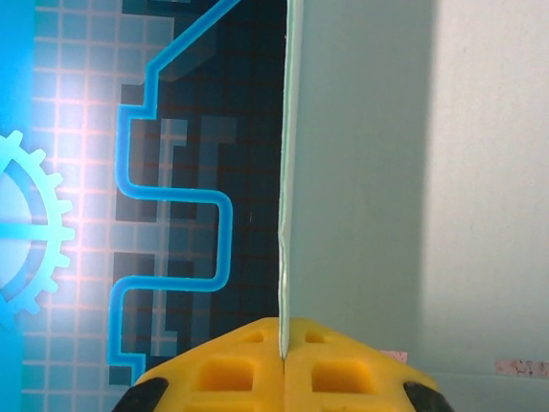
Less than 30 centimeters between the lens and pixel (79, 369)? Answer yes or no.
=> No.
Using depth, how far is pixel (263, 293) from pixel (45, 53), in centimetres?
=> Approx. 41.5 centimeters.
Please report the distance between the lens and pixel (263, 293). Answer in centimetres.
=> Approx. 49.2 centimeters.
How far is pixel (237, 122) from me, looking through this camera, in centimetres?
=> Approx. 48.2 centimeters.
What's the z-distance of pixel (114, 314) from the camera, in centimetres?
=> Approx. 48.9 centimeters.
